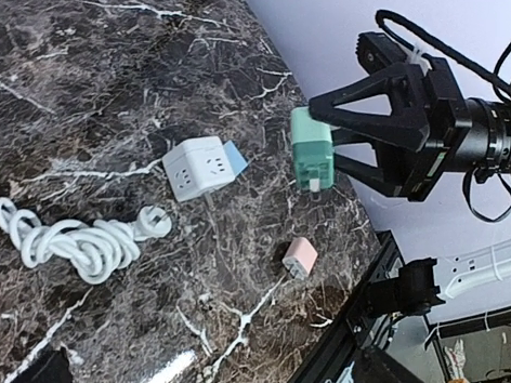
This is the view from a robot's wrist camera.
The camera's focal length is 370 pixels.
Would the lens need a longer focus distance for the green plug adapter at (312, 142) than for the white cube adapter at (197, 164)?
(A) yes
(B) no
B
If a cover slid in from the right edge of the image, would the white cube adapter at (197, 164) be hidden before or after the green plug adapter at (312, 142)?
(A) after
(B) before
A
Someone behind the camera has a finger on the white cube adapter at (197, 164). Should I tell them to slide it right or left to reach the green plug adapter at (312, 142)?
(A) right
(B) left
A
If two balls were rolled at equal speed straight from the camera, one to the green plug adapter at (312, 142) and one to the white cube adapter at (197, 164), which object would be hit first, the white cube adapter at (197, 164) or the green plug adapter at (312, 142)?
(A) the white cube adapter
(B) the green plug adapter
B
